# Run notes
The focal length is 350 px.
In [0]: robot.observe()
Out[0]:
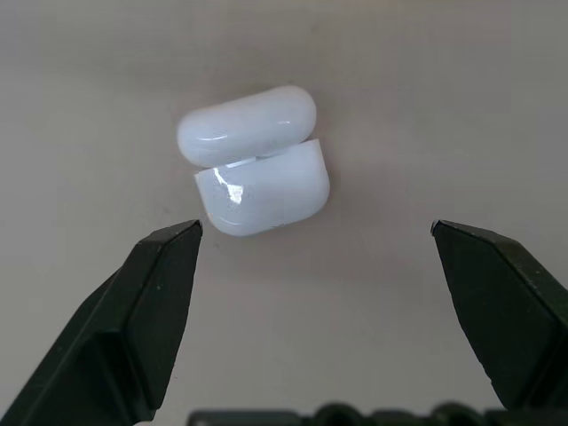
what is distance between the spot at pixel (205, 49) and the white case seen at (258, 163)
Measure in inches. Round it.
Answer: approx. 2 inches
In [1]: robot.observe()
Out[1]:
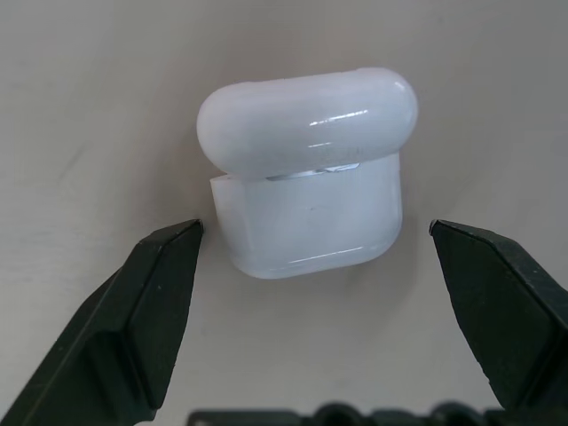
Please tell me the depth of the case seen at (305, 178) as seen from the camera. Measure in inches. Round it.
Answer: approx. 3 inches
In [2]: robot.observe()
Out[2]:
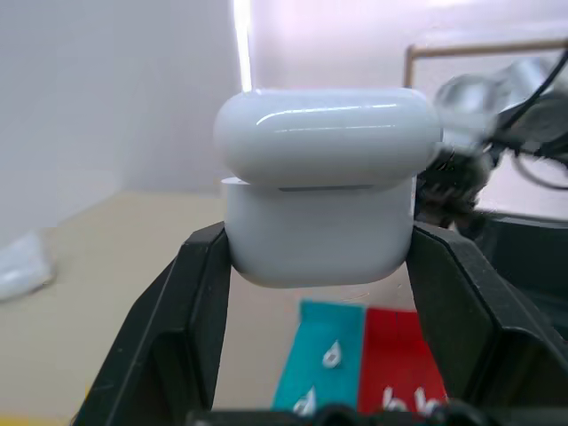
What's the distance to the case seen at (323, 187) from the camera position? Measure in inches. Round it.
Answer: approx. 3 inches
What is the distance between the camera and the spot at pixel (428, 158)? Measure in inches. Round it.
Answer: approx. 3 inches
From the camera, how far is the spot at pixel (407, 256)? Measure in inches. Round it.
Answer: approx. 4 inches
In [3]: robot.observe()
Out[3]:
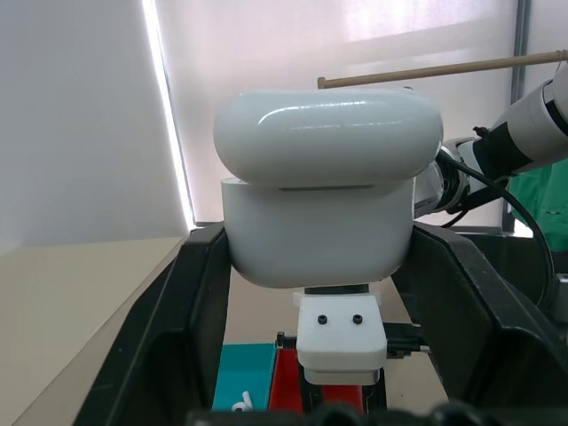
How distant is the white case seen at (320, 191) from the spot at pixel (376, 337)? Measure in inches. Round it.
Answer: approx. 5 inches
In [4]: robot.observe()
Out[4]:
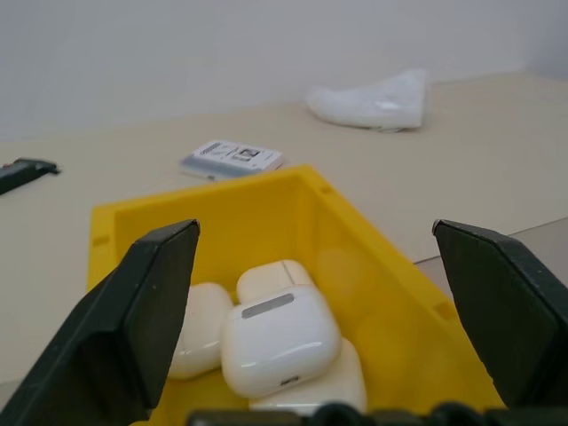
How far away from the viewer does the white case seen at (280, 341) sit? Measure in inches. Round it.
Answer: approx. 6 inches
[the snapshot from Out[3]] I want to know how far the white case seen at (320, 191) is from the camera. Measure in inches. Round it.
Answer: approx. 3 inches
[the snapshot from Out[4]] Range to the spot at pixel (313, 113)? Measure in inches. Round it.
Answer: approx. 20 inches
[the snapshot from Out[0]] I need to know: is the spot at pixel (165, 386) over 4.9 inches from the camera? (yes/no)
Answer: no
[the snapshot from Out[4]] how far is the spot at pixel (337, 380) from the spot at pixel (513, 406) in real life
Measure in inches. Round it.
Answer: approx. 4 inches
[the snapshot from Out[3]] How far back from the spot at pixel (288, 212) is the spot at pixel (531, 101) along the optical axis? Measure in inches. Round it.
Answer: approx. 8 inches
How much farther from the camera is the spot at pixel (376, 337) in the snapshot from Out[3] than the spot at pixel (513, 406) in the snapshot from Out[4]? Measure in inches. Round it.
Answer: 5 inches
